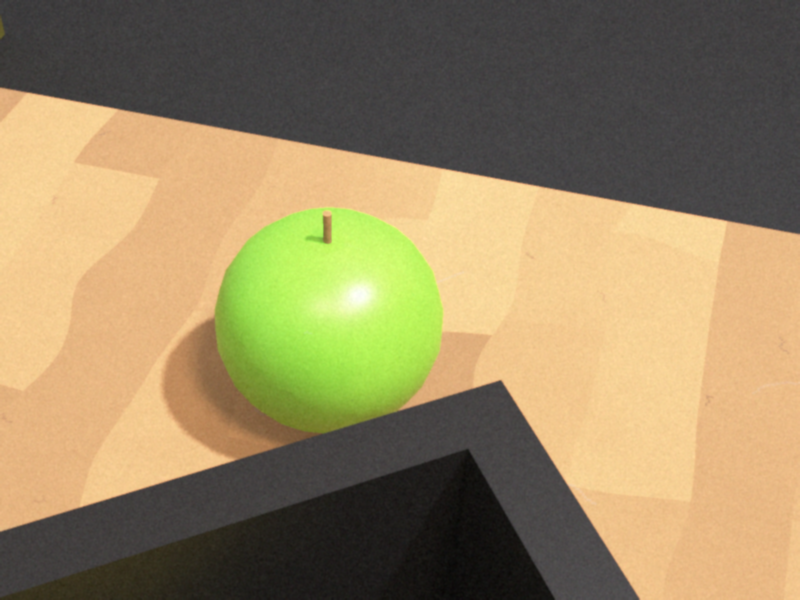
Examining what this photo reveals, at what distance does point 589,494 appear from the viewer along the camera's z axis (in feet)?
1.184

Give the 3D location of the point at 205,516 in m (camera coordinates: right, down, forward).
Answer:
(-0.032, 0.036, 0.206)

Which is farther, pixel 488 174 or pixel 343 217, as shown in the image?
pixel 488 174

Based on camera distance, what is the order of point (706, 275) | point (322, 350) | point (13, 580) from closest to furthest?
point (13, 580) < point (322, 350) < point (706, 275)

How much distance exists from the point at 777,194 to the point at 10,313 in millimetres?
1187

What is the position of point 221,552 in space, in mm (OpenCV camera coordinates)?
(-30, 42, 209)

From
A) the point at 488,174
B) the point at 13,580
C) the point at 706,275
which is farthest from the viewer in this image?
the point at 488,174

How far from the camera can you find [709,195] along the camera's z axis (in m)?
1.440

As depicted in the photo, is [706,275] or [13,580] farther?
[706,275]

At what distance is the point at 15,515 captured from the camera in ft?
1.151

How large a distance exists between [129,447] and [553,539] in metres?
0.196

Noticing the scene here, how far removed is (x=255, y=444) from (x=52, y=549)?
0.561 feet

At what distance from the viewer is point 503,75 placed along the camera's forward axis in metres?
1.605

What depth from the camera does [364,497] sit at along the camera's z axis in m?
0.215

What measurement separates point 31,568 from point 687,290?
0.911 feet

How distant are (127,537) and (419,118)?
1.359 meters

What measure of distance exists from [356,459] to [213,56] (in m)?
1.466

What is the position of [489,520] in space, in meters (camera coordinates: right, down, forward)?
(0.016, 0.038, 0.217)

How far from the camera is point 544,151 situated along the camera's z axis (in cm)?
149.3

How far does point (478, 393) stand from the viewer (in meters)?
0.227

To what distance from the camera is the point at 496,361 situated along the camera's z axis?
39.8 centimetres

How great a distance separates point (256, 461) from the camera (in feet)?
0.704
